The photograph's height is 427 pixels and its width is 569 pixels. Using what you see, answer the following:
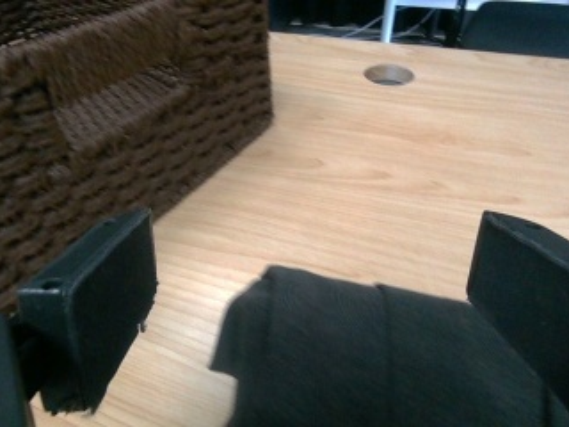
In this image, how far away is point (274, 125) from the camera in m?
0.333

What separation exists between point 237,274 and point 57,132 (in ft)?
0.380

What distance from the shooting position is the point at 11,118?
158mm

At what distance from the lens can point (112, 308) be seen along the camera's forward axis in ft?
0.242

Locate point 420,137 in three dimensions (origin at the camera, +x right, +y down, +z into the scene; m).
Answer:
(0.109, -0.061, 0.314)

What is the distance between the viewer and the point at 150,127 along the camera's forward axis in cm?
22.1

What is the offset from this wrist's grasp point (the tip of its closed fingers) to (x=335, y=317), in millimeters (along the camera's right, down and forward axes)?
(13, 32, 31)

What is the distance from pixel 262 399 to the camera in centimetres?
12.1

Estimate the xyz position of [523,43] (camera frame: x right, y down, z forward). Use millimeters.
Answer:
(524, -373, 857)

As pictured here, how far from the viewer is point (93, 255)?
0.233 ft

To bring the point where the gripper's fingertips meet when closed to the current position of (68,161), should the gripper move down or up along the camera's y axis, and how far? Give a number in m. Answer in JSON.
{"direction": "up", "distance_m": 0.032}

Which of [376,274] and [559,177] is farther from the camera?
[559,177]

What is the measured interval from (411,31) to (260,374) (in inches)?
85.74

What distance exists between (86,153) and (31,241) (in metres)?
0.050

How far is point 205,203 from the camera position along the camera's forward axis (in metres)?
0.263

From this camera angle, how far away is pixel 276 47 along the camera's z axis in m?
0.459

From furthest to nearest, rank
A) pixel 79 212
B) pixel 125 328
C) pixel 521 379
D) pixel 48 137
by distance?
pixel 79 212 > pixel 48 137 > pixel 521 379 > pixel 125 328

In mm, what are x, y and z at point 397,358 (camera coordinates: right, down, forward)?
(39, 50, 134)

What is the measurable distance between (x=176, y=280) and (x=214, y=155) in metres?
0.100

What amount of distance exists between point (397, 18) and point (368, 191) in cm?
199.9

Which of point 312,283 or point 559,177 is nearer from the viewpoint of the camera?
point 312,283

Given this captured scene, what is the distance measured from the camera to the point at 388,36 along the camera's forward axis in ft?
5.686

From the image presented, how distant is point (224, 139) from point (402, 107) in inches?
6.68

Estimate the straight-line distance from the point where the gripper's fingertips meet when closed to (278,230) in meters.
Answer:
0.132

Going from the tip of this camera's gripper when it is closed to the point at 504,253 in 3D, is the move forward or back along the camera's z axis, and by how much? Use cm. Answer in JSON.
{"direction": "back", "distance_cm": 2.8}

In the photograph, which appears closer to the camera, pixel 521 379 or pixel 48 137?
pixel 521 379

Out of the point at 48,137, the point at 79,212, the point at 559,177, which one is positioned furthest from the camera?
the point at 559,177
